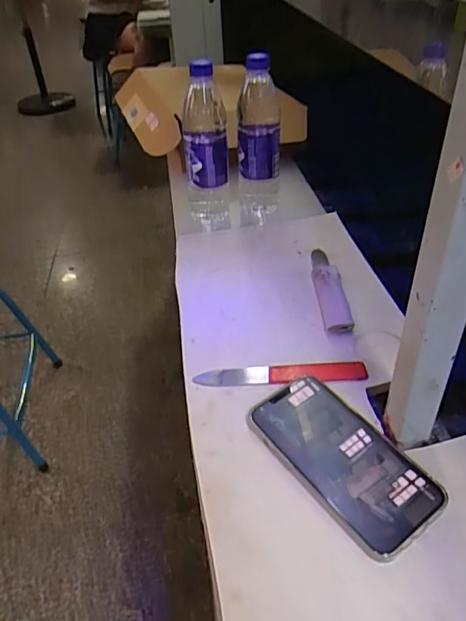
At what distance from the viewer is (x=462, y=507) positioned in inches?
15.29

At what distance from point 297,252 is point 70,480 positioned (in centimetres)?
88.2

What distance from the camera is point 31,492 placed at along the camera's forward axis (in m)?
1.199

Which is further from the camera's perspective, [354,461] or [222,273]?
[222,273]

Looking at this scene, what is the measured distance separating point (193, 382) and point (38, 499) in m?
0.888

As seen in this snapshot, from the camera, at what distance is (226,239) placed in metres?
0.685

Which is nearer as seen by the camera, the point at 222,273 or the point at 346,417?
the point at 346,417

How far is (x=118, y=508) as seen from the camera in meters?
1.176

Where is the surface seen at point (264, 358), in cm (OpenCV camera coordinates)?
(3.3, 4.9, 51.3)

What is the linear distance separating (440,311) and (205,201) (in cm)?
49.7

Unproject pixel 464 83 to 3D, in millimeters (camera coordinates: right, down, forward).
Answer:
(120, -118, 257)

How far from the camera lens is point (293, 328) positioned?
541 mm

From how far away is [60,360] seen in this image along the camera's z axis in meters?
1.510

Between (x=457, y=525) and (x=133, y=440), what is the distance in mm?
1032

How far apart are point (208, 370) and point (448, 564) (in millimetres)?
258

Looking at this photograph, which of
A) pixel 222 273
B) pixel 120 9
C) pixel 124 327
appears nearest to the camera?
pixel 222 273

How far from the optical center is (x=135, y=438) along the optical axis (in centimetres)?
130.7

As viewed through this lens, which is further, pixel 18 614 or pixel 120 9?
pixel 120 9

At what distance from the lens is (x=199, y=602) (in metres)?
1.033

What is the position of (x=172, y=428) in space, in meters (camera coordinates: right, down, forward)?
(-0.157, 0.305, 1.308)

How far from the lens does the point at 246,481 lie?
41.5 centimetres

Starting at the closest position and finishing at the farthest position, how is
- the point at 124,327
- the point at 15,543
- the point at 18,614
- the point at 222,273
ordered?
the point at 222,273
the point at 18,614
the point at 15,543
the point at 124,327

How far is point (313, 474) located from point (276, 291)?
0.240 meters
